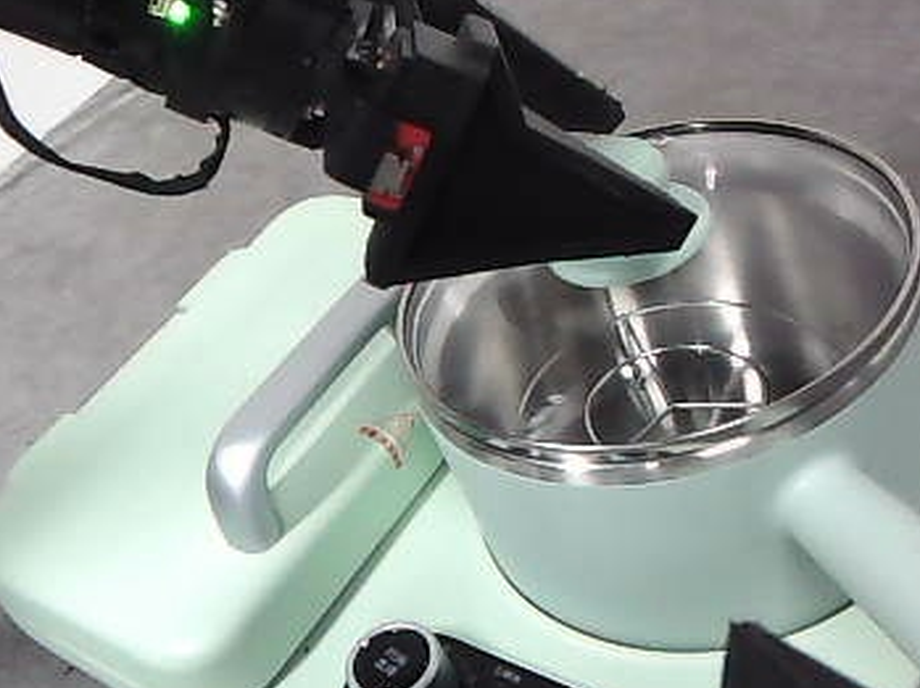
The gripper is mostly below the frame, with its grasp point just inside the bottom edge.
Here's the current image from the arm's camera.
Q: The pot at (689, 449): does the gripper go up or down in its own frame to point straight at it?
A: Go down.
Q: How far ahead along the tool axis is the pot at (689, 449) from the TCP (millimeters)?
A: The pot at (689, 449) is 181 mm ahead.
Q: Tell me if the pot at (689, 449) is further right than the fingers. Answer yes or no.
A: Yes
